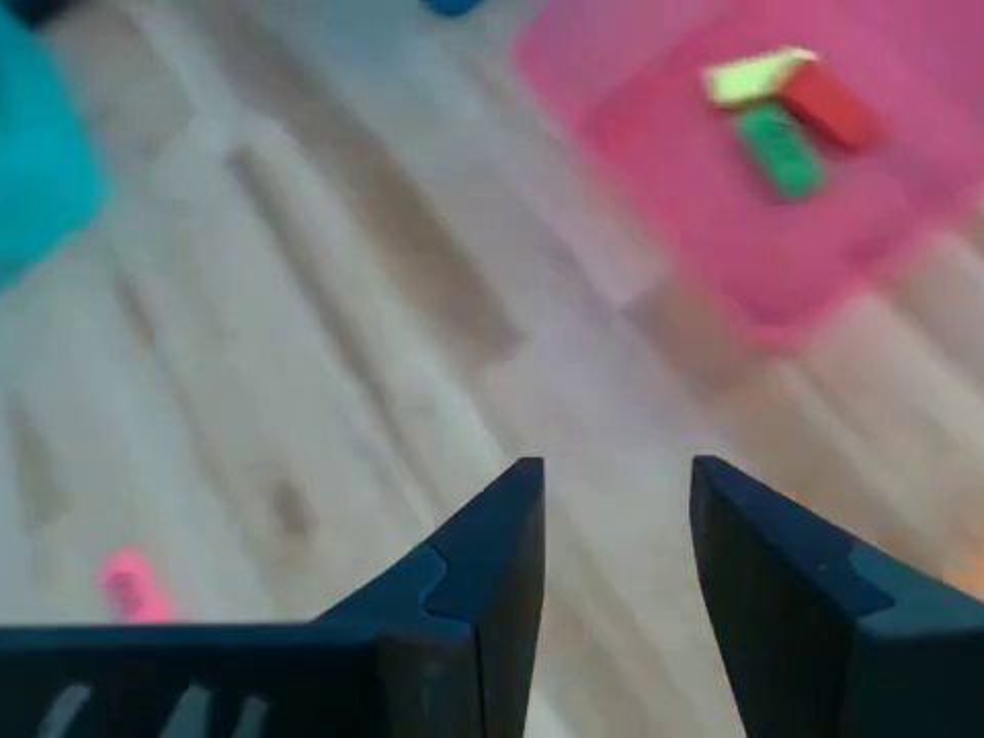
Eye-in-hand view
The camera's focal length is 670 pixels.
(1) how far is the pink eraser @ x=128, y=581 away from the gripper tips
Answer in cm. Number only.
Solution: 35.8
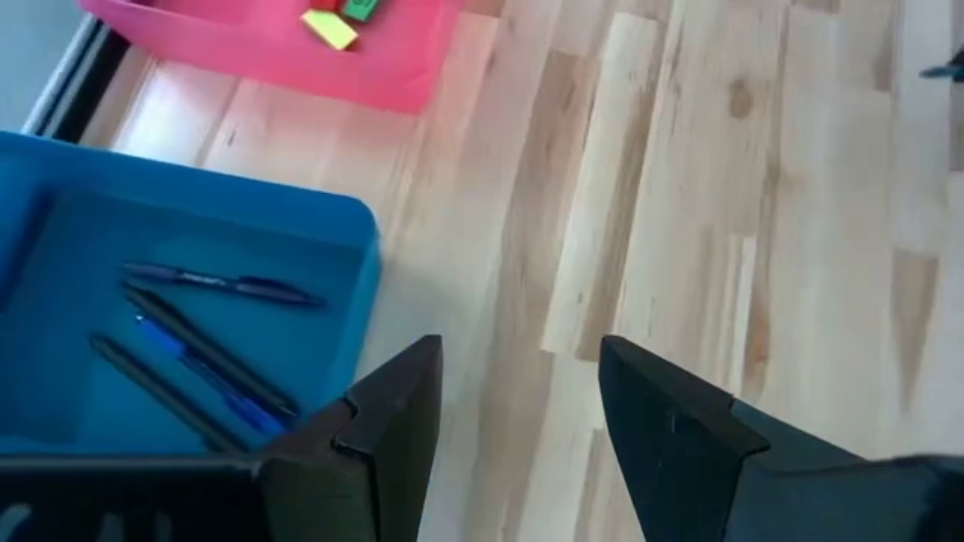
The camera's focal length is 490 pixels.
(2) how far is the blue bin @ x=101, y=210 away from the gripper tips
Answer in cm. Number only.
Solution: 37.0
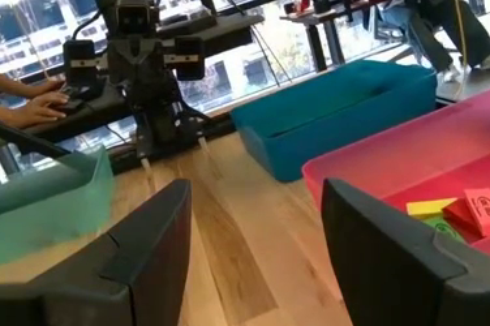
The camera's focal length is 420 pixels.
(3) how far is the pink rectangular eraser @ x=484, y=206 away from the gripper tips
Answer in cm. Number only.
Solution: 33.6
